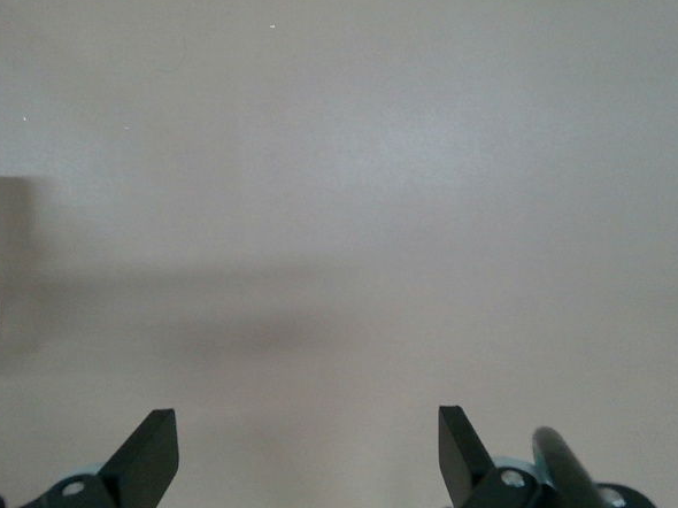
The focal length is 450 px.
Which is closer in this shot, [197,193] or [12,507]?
[197,193]

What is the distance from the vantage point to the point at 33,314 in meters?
0.641

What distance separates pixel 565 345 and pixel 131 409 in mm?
647

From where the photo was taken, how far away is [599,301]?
634mm

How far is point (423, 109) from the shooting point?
0.603 metres

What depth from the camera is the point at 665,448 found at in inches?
26.02

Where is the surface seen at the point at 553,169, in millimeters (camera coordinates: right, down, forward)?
(296, -117, 611)

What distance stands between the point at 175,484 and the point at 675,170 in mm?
855

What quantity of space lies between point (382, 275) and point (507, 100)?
293mm

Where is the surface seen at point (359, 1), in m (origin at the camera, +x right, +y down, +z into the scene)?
(0.027, -0.335, 0.586)

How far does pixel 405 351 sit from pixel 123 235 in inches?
17.13

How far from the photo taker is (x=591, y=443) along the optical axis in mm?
661

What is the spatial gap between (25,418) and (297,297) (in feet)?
1.483

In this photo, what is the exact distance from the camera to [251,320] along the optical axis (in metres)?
0.641

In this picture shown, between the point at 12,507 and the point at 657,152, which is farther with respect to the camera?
the point at 12,507

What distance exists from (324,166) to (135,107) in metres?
0.272

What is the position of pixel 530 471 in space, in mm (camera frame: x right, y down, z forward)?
(65, 74, 150)

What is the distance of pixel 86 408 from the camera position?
2.164 ft

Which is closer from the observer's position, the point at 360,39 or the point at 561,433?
the point at 360,39

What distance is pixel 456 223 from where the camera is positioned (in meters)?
0.622

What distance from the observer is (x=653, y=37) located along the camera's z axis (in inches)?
23.17
